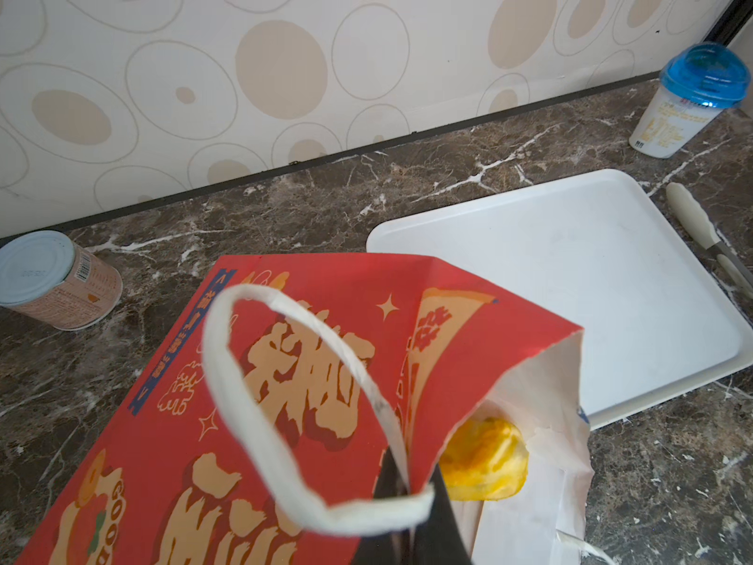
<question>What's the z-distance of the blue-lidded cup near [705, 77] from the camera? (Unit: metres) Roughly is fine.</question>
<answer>Roughly 0.39 metres</answer>
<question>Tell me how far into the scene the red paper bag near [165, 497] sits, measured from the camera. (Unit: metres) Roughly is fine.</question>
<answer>Roughly 0.14 metres</answer>
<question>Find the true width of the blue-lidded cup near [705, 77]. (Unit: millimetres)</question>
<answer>Roughly 89 millimetres</answer>
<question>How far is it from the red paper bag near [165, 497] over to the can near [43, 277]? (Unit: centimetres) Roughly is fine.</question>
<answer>Roughly 29 centimetres</answer>
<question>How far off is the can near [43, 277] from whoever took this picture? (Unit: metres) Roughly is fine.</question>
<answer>Roughly 0.29 metres</answer>
